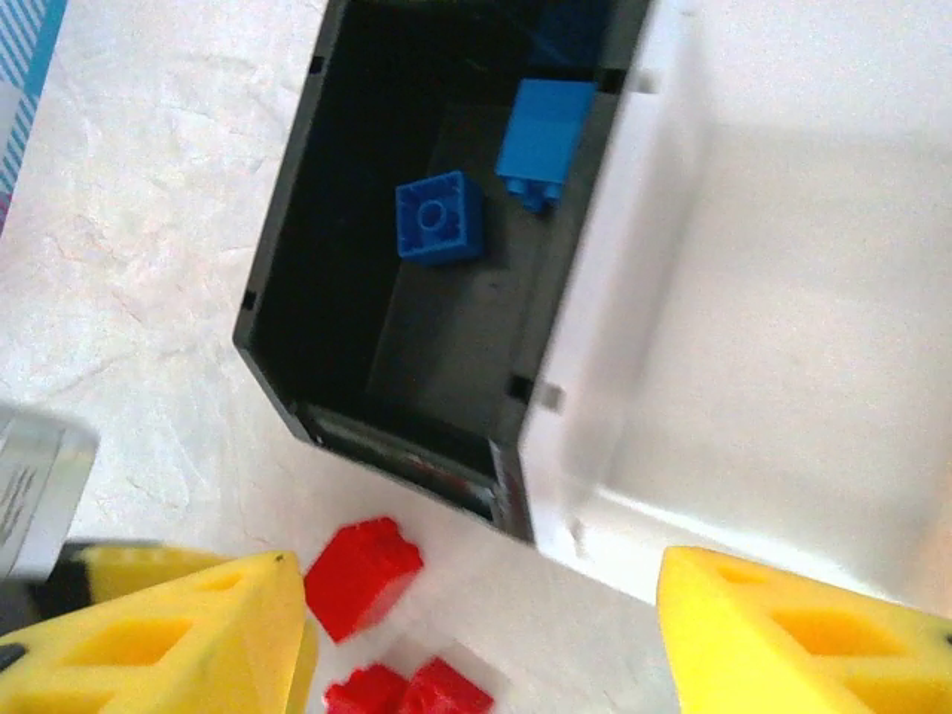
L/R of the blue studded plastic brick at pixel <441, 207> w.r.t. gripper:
Left.
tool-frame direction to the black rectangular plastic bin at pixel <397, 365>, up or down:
Down.
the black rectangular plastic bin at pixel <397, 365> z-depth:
27.4 centimetres.
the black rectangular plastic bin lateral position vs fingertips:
3.6 centimetres to the left.
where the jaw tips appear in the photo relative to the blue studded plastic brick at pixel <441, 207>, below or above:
Below.
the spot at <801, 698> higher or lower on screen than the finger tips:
Lower.
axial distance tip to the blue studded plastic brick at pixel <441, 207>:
17.9 centimetres.
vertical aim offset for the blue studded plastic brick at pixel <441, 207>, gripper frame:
2.1 centimetres up.
